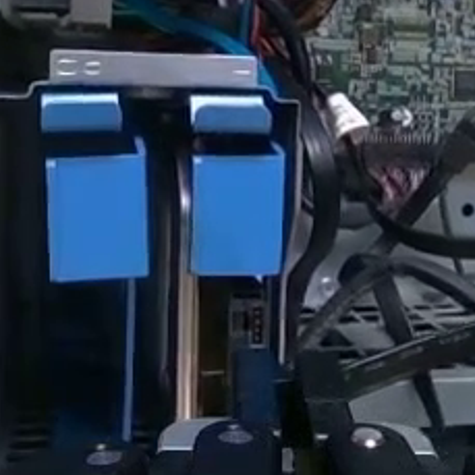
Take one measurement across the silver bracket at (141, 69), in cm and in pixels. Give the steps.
True size ≈ 4.3 cm
Opposite edges: (51, 66), (256, 73)
Size in the image = sqrt((256 - 51)^2 + (73 - 66)^2) = 205 px
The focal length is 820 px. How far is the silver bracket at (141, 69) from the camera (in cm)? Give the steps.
Depth = focal length * true size / size in the image = 820 * 4.3 / 205 = 17.2 cm
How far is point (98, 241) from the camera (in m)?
0.171
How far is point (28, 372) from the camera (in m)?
0.305
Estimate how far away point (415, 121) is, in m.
0.326
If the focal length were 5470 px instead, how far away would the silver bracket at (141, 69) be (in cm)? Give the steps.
Depth = focal length * true size / size in the image = 5470 * 4.3 / 205 = 114.7 cm
